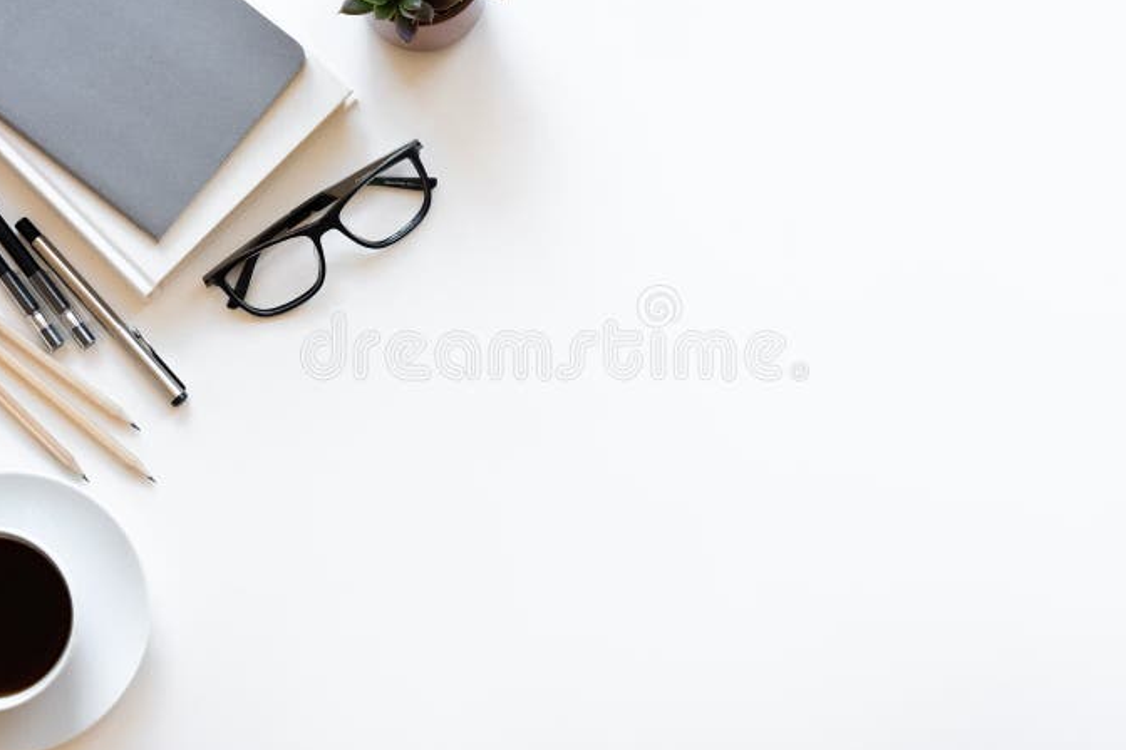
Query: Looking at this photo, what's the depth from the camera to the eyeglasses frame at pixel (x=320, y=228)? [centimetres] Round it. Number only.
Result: 109
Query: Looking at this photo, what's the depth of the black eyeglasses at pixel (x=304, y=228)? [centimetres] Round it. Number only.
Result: 108
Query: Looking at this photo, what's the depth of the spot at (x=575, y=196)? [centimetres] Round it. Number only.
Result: 112
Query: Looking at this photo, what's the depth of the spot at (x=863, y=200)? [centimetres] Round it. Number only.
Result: 115
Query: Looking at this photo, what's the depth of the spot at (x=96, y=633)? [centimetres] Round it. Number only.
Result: 105
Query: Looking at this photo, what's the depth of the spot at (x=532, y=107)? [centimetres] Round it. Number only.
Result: 112
